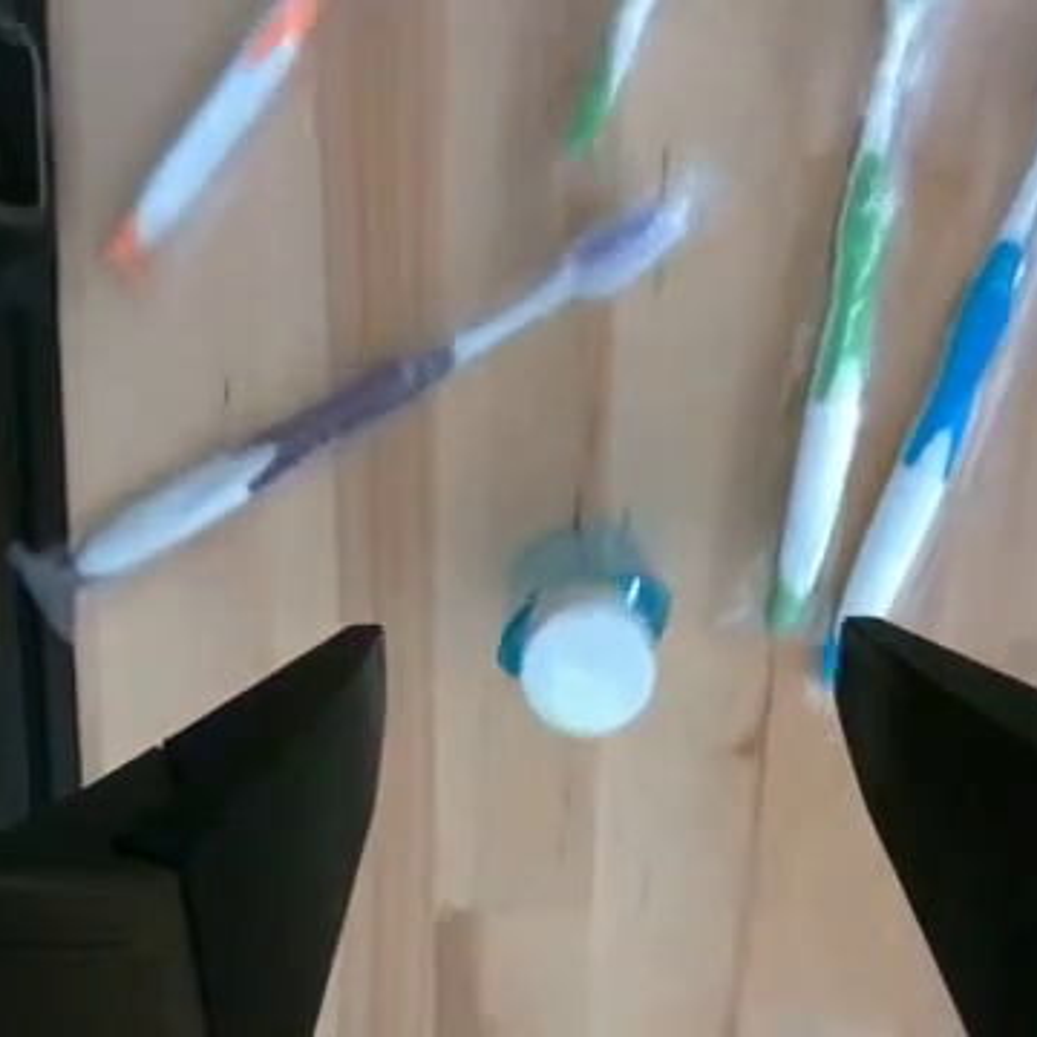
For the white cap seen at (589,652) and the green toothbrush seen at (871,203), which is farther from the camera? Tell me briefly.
The green toothbrush.
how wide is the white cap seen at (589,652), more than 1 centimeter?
Yes
